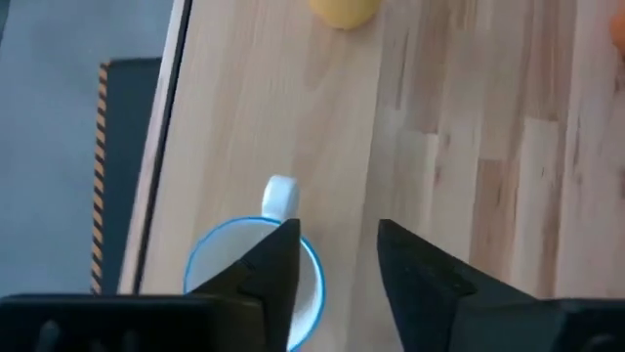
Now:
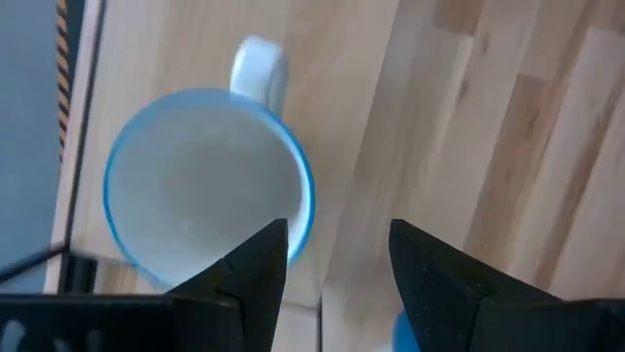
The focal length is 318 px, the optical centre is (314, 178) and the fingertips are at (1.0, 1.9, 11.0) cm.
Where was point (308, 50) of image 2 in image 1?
[311, 165]
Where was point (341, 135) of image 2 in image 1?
[342, 224]
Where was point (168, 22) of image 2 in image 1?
[210, 158]
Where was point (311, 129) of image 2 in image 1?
[318, 223]
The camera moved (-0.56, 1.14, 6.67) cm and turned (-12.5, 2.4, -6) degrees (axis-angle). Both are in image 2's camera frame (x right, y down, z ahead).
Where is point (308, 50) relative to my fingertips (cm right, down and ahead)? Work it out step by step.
Same point in image 1: (311, 165)
Lens distortion: small
Corrected for the turn = (311, 165) rotated by (12.5, -2.4, 6) degrees = (302, 93)
Disparity in y = 93 - 50 = 43 px
Pixels from centre = 93 - 178 = -85 px
Depth = (focal length * move down - pixels from centre * move ahead) / disparity = (318 * 1.14 - (-85) * 6.67) / 43 = (362.52 - (-566.95)) / 43 = 929.47 / 43 = 21.6 cm
Right of the camera = (x - centre x) * depth / focal length = (308 - 314) * 21.6 / 318 = -0.4 cm
Down from the camera = (y - centre y) * depth / focal length = (50 - 178) * 21.6 / 318 = -8.7 cm
Offset = (right, down, depth) - fingertips = (-0.4, -8.7, 21.6) - (1.0, 1.9, 11.0) = (-1.4, -10.6, 10.6) cm
Between the fingers? no
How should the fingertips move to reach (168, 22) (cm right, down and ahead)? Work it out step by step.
Same point in image 1: (210, 158)
Lens distortion: small
Corrected for the turn = (210, 158) rotated by (12.5, -2.4, 6) degrees = (197, 73)
Disparity in y = 73 - 22 = 51 px
Pixels from centre = 73 - 178 = -105 px
Depth = (focal length * move down - pixels from centre * move ahead) / disparity = (318 * 1.14 - (-105) * 6.67) / 51 = (362.52 - (-700.35)) / 51 = 1062.87 / 51 = 20.8 cm
Right of the camera ≈ -9.7 cm
Down from the camera ≈ -10.3 cm
Offset = (right, down, depth) - fingertips = (-9.7, -10.3, 20.8) - (1.0, 1.9, 11.0) = (-10.7, -12.2, 9.8) cm
Between the fingers? no
